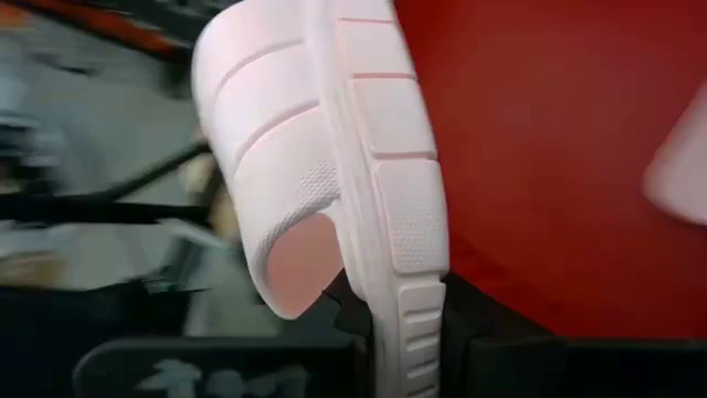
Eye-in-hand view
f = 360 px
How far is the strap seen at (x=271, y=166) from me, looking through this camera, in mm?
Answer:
90 millimetres
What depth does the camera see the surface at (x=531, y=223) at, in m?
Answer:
0.390 metres
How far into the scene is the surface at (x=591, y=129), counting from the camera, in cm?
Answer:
36.1 centimetres
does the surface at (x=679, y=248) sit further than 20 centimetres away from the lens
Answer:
yes
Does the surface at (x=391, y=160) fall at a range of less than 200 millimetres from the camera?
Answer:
yes
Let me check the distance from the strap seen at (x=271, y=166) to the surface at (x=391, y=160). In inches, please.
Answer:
1.2 inches
